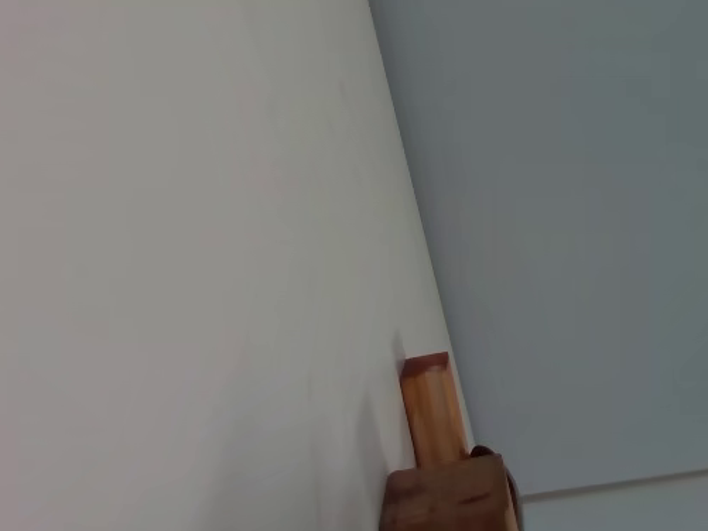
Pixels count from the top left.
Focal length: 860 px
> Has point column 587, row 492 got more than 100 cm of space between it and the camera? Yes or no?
no
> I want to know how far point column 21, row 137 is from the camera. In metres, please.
roughly 0.072 m
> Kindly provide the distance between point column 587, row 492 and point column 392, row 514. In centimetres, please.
roughly 50.5 cm
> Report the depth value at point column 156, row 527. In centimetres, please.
roughly 8.2 cm
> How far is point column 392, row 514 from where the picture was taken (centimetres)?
roughly 19.5 cm
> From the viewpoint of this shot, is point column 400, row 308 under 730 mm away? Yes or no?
yes
